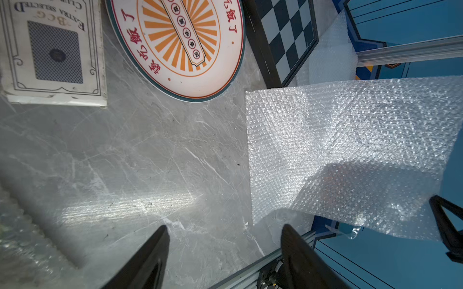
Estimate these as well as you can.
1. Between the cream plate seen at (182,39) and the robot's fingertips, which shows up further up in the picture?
The cream plate seen at (182,39)
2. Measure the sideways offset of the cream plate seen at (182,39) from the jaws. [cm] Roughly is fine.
Left: 6 cm
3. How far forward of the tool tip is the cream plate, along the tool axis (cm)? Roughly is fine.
18 cm
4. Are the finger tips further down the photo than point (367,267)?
No
